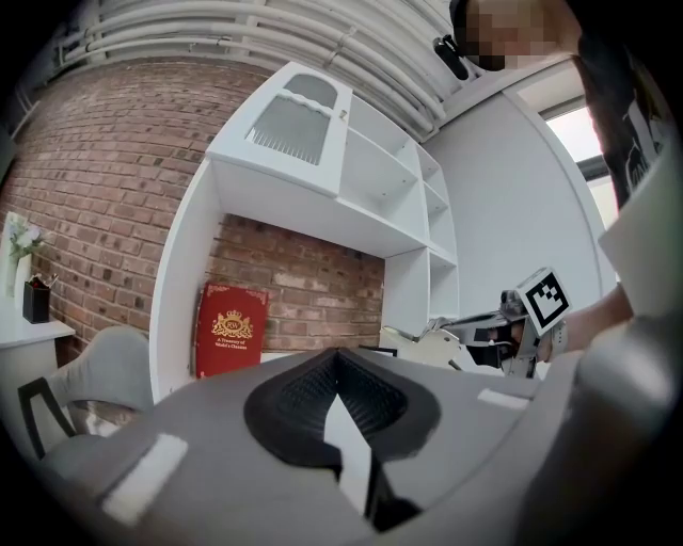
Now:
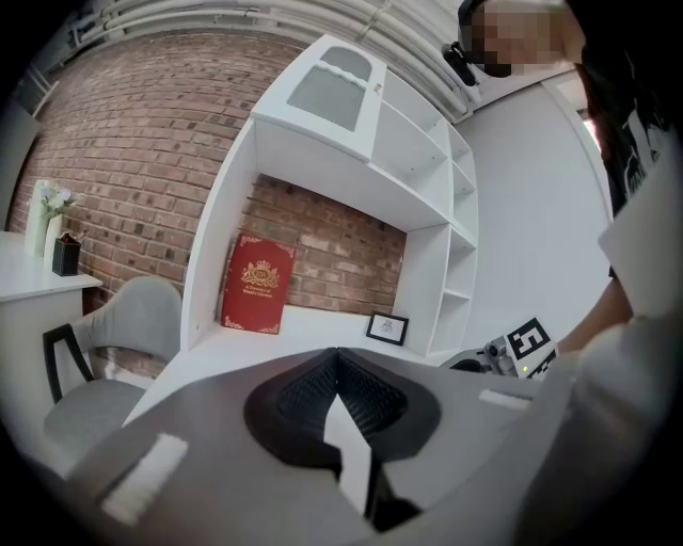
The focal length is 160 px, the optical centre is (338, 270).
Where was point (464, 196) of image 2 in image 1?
[438, 214]
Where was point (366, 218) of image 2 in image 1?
[342, 249]
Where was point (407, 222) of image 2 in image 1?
[383, 249]
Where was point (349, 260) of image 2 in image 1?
[328, 295]
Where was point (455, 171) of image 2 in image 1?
[426, 191]
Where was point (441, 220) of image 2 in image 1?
[417, 244]
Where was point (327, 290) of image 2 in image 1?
[307, 329]
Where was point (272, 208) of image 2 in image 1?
[242, 248]
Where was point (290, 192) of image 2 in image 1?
[260, 230]
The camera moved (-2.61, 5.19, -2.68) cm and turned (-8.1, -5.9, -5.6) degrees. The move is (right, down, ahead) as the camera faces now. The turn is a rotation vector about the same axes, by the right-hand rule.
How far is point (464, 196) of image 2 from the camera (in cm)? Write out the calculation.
Same point in image 1: (438, 214)
Lens distortion: too large to triangulate
Depth ≈ 73.1 cm
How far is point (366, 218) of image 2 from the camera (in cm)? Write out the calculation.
Same point in image 1: (342, 249)
Lens distortion: small
With the camera's turn undone = (342, 249) rotated by (8.1, 5.9, 5.6) degrees = (362, 226)
Shift in y = 226 − 218 = 8 px, too small to triangulate
Depth ≈ 74.2 cm
